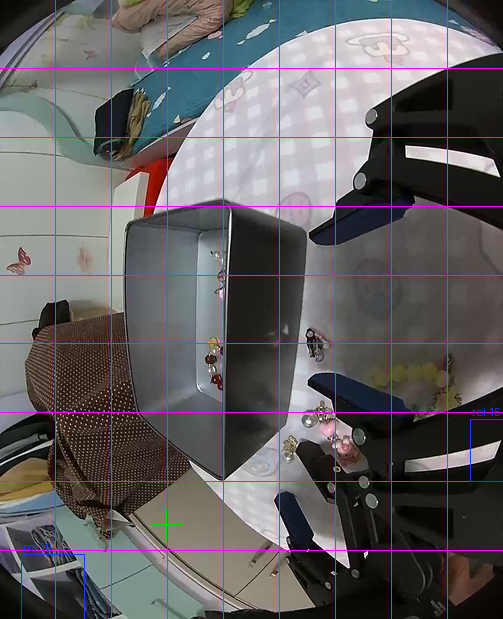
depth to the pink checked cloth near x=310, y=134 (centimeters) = 12.2
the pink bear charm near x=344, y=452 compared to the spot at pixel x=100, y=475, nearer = pink bear charm near x=344, y=452
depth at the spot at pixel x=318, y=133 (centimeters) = 11.9
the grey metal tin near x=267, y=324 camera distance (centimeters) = 11.3
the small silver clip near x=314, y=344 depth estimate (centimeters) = 13.9
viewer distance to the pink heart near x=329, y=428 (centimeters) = 13.3
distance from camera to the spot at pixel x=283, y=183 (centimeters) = 13.9
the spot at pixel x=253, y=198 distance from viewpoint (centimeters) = 15.4
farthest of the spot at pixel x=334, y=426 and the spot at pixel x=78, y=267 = spot at pixel x=78, y=267
